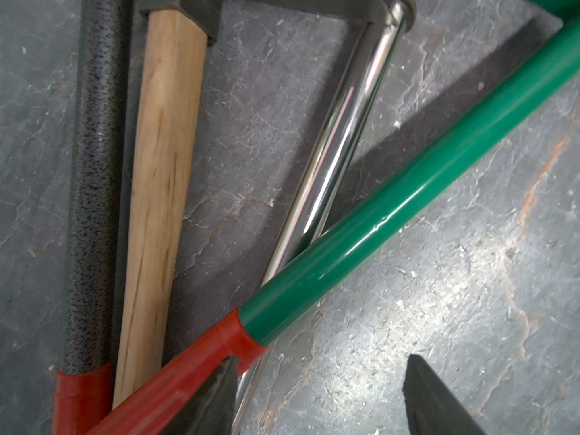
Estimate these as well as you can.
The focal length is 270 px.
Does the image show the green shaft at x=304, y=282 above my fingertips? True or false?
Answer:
True.
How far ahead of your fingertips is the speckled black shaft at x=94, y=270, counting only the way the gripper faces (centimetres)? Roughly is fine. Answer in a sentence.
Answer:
The speckled black shaft at x=94, y=270 lies ahead of the gripper tips, along the gripper axis, by 6 centimetres.
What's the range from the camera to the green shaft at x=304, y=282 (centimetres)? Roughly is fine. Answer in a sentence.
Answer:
From where the picture was taken, the green shaft at x=304, y=282 is about 12 centimetres away.
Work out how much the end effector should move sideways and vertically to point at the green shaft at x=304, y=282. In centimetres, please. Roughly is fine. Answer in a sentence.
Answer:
The lateral and vertical move bringing the gripper in line with the green shaft at x=304, y=282 is 1 centimetre to the left and 1 centimetre up.
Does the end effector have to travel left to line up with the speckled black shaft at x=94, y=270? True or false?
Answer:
true
